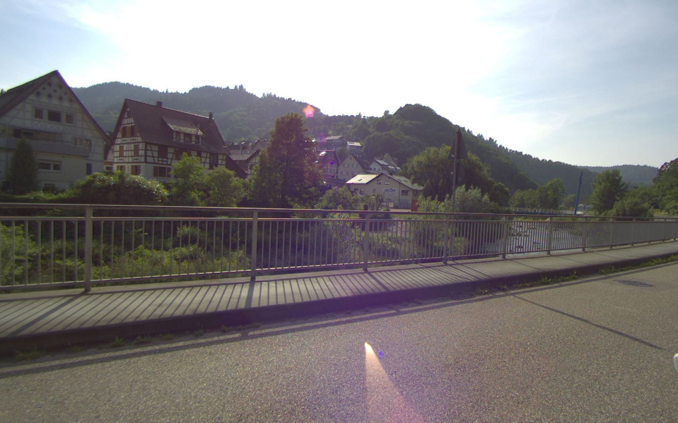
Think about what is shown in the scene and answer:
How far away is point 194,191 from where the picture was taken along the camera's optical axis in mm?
42150

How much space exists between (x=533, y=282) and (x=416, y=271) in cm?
266

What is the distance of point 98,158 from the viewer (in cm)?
4289

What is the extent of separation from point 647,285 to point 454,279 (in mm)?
4596

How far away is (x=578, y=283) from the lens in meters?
7.78

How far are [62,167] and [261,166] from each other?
1988cm

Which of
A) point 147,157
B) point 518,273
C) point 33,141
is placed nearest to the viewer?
point 518,273

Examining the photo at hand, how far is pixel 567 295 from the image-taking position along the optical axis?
6712 millimetres

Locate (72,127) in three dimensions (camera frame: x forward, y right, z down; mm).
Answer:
(40581, -29810, -9063)

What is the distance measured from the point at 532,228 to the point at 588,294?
4.37 m

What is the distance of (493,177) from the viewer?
247 feet

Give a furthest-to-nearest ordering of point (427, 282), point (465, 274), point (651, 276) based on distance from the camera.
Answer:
point (651, 276), point (465, 274), point (427, 282)

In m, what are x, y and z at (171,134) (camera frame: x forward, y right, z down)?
(51.30, -23.77, -10.53)

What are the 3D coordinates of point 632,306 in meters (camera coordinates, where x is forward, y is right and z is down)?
(5.91, 4.86, 1.52)

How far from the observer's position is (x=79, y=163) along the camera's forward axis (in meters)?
38.2

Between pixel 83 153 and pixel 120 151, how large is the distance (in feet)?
46.3

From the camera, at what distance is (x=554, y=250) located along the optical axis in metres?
11.7

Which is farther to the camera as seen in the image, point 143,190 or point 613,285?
point 143,190

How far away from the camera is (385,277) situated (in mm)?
6852

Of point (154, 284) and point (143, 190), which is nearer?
point (154, 284)

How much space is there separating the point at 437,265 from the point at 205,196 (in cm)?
4065

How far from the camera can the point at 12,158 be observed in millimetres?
31769

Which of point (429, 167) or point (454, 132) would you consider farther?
point (429, 167)
